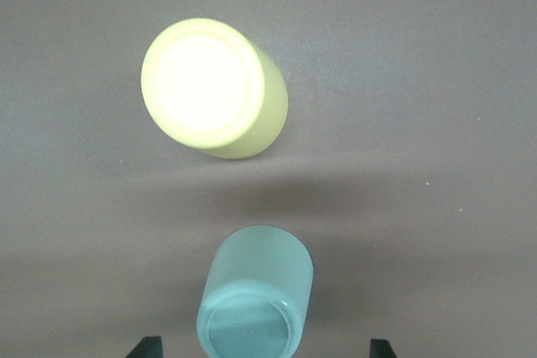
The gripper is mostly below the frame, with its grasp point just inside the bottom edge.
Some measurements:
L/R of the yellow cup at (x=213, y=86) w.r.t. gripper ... left
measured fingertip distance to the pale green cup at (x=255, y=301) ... 0.025 metres
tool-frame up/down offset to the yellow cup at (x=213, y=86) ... up 0.119 metres
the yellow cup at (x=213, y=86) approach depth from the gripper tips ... 0.008 metres
